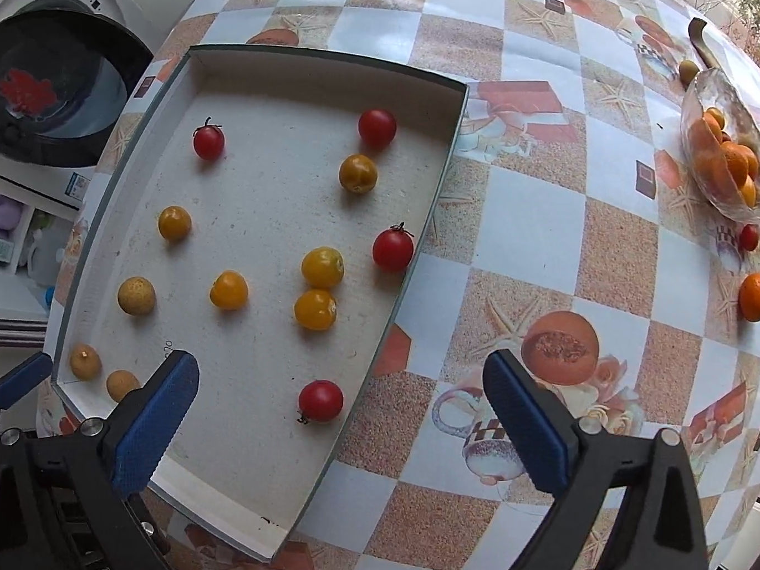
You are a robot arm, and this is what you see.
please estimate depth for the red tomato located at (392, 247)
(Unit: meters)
0.167 m
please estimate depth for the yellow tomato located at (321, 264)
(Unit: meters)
0.173 m
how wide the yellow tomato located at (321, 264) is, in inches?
0.9 in
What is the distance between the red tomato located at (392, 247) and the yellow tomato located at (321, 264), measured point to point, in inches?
1.5 in
